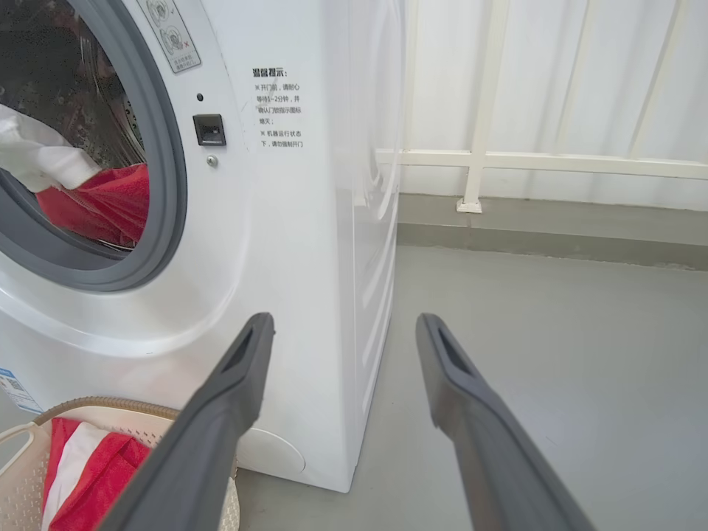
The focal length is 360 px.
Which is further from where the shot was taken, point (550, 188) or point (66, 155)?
point (550, 188)

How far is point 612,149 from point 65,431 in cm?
147.3

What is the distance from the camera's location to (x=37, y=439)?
0.416 m

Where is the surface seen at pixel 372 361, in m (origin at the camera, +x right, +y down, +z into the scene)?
(0.028, 0.149, 0.559)

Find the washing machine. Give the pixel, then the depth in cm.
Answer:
(304, 259), 28.7 cm

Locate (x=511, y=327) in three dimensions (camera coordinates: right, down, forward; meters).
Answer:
(0.343, 0.136, 0.807)

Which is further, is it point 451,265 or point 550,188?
point 550,188

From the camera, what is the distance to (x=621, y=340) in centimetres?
76.4

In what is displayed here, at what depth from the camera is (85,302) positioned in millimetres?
407

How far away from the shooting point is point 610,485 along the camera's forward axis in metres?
0.496

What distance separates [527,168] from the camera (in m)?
1.125

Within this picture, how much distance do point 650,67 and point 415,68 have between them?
24.94 inches

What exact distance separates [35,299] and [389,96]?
1.670 ft

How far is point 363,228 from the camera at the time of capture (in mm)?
374

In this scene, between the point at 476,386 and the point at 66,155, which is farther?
the point at 66,155

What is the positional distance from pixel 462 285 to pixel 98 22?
867mm

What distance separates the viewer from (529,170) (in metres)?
1.242

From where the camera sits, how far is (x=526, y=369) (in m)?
0.696
